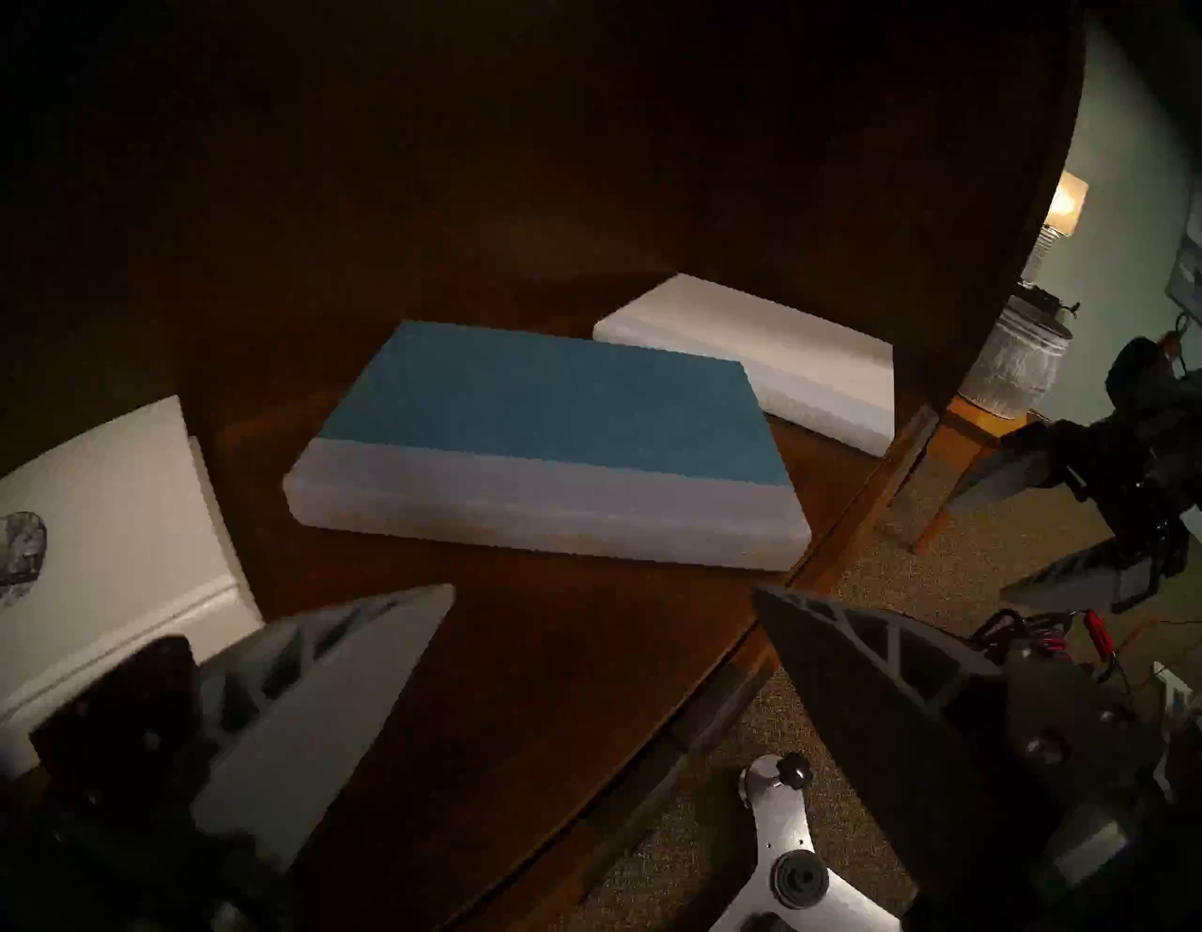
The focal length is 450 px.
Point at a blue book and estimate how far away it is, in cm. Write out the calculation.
Position in the image: (473, 435)
Edges: (327, 419), (785, 470)
Apparent size = √((785 - 327)² + (470 - 419)²) = 461 px
True size ≈ 24.0 cm
Distance = focal length × true size / apparent size = 450 × 24.0 / 461 = 23.4 cm
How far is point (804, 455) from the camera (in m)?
0.304
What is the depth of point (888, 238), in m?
0.393
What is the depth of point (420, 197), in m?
0.267
